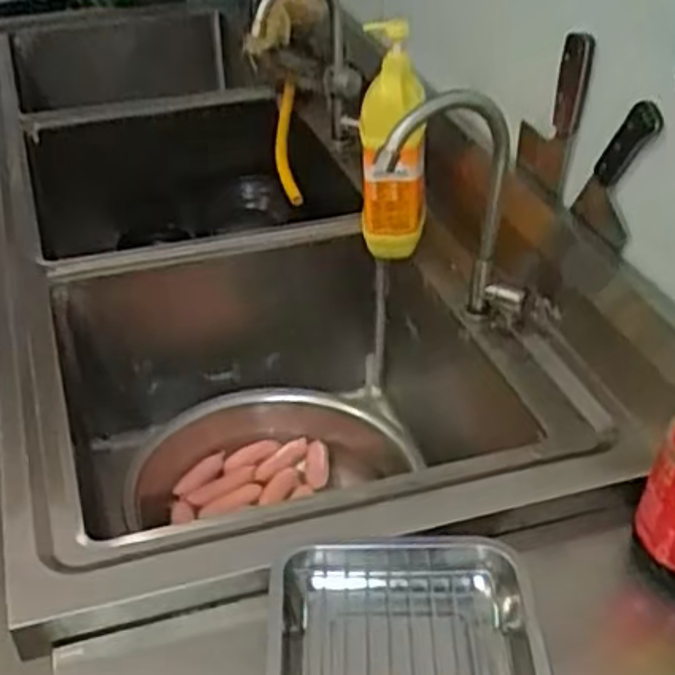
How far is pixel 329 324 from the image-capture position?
4.304 feet

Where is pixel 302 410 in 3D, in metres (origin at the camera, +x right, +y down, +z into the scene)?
(-0.049, 0.102, 1.239)

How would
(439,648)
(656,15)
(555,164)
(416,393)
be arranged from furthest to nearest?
(416,393) > (555,164) > (656,15) > (439,648)

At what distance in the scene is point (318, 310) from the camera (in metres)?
1.302

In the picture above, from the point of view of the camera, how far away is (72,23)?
7.537ft

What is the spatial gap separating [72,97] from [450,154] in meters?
1.219

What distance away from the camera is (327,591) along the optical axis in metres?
0.729

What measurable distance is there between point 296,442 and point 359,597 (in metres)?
0.504

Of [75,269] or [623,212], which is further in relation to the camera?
[75,269]

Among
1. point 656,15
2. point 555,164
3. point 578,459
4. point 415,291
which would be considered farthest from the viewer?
point 415,291

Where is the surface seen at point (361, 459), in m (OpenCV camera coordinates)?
(0.033, 0.171, 1.238)

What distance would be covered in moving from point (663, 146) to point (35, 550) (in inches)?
26.73

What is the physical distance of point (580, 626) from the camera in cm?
86.3

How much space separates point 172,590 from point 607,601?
421mm

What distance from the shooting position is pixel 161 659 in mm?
712

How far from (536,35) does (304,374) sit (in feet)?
1.799

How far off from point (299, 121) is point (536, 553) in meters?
0.959

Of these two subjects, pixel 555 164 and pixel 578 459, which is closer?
pixel 578 459

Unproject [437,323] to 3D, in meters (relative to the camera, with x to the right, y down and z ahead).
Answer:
(0.141, -0.019, 1.284)

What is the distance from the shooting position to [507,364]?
3.545 feet

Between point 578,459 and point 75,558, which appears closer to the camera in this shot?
point 75,558

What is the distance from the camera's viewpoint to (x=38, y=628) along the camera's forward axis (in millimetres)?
676

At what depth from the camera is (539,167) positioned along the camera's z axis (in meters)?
1.106
